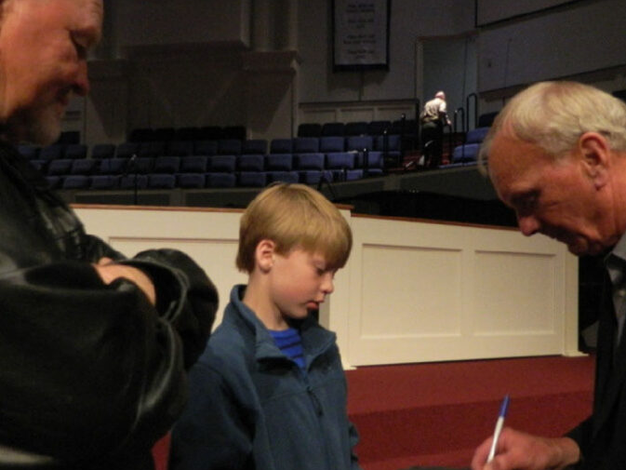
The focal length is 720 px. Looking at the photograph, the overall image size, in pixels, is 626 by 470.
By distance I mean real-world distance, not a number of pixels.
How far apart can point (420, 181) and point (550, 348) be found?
11.0ft

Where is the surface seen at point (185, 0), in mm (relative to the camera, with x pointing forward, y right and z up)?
(12450, -2142, 3956)

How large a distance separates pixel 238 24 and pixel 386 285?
896 centimetres

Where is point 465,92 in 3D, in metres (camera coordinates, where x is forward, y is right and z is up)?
(12.93, 2.75, 2.56)

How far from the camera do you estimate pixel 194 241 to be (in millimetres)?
3884

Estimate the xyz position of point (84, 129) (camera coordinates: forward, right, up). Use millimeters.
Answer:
(13134, -4064, 1865)

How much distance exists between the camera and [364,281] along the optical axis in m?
4.22

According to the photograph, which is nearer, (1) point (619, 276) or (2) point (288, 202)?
(1) point (619, 276)

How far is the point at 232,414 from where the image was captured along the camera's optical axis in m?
1.36

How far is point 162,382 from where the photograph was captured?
74 centimetres

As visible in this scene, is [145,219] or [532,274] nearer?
[145,219]

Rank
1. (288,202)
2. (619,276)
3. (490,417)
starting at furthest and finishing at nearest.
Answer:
(490,417) > (288,202) > (619,276)

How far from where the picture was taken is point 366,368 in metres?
4.20

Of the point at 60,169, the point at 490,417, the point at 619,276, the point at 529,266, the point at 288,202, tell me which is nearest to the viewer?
the point at 619,276

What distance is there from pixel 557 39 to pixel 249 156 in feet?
16.0

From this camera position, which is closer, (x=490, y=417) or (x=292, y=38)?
(x=490, y=417)

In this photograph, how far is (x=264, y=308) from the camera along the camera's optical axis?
63.0 inches

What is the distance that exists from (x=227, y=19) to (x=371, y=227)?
8.91m

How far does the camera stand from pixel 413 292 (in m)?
4.42

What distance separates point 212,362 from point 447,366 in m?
3.24

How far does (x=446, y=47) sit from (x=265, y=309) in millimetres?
12378

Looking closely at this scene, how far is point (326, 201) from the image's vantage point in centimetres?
175

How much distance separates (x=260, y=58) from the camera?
1265 cm
